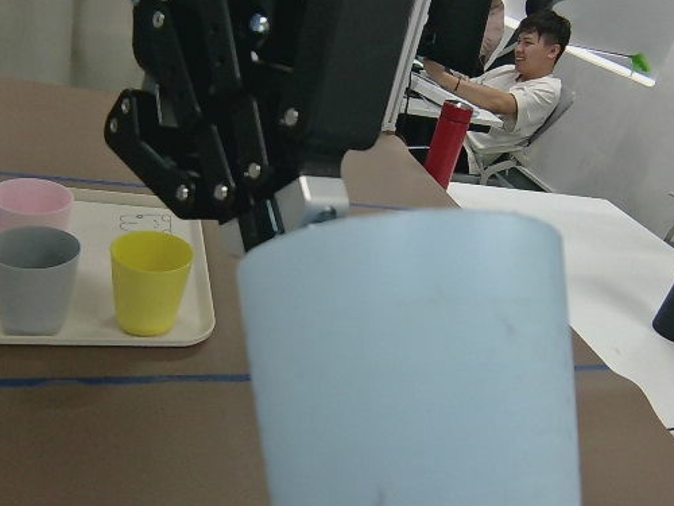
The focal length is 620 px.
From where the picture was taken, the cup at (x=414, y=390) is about 11.6 cm away.
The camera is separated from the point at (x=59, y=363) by 56.6 cm.
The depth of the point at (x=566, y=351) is 13.2 cm.
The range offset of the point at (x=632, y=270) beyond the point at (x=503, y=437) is 117.7 cm.
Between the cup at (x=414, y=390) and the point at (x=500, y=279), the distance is 2.7 cm.
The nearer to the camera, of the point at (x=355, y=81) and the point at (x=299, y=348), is the point at (x=299, y=348).
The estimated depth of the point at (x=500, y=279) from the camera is 12.0 cm.
